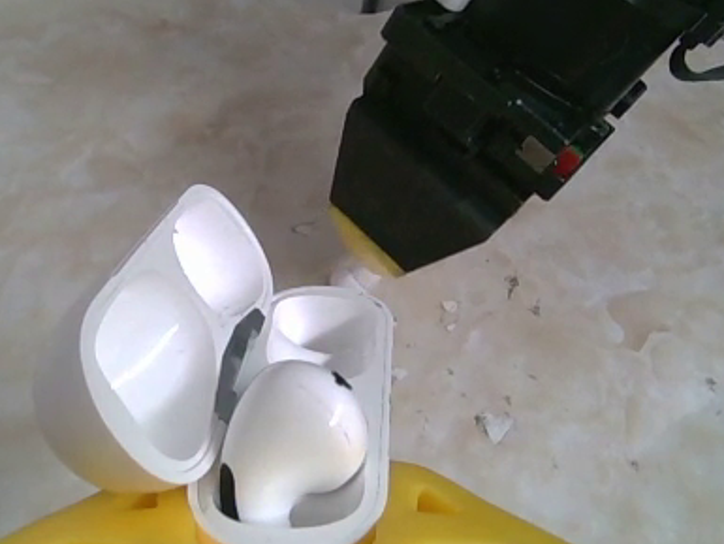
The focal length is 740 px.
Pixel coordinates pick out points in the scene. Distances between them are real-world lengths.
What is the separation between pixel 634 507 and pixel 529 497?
0.045 m

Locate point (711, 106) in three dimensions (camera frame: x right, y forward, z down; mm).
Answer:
(240, 532, -115)

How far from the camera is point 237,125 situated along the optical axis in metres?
0.361

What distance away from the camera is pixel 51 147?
312 millimetres

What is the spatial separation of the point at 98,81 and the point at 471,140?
0.216 meters

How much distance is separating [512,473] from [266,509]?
0.230 meters

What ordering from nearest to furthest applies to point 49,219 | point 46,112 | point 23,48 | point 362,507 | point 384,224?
1. point 362,507
2. point 384,224
3. point 49,219
4. point 46,112
5. point 23,48

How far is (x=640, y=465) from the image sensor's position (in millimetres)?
314

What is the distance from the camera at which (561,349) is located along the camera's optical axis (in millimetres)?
339

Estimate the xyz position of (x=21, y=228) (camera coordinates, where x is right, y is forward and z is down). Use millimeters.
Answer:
(-135, 281, -17)

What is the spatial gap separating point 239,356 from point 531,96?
0.477 ft

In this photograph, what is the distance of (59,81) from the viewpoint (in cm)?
33.8

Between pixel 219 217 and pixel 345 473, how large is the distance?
0.165 feet

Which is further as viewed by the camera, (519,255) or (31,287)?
(519,255)

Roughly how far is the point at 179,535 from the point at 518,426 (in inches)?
9.87

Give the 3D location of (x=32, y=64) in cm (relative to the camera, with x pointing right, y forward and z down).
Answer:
(-15.9, 33.8, -10.0)

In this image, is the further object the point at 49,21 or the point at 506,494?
the point at 49,21

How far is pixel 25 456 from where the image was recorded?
0.754ft

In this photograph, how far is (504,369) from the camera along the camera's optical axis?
1.055 ft

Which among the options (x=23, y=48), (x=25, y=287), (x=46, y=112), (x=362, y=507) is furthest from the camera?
(x=23, y=48)

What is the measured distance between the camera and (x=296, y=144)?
1.200 feet

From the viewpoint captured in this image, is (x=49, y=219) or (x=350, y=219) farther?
(x=49, y=219)

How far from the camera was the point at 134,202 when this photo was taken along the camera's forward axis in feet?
1.012
